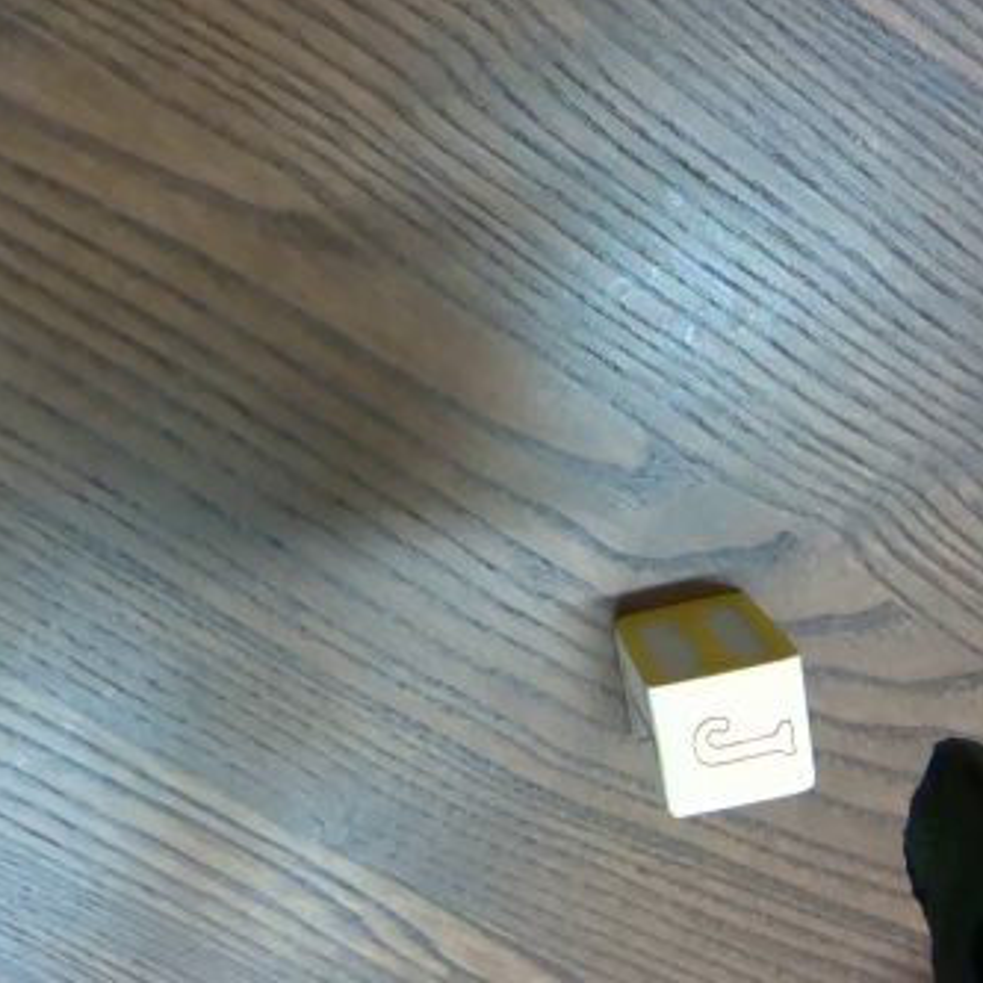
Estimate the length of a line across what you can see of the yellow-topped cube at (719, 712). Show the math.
Physical size ≈ 4.6 cm
Edge pixels: (696, 582), (736, 806)
Size in pixels = √((736 − 696)² + (806 − 582)²) = 228 px
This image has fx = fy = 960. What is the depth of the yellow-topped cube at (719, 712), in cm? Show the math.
Depth = focal length × physical size ÷ size in pixels = 960 × 4.6 ÷ 228 = 19.4 cm
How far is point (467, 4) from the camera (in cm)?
17.4
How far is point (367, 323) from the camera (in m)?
0.190
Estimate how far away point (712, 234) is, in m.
0.186
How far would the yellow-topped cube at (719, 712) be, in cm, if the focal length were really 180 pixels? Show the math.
Depth = focal length × physical size ÷ size in pixels = 180 × 4.6 ÷ 228 = 3.6 cm
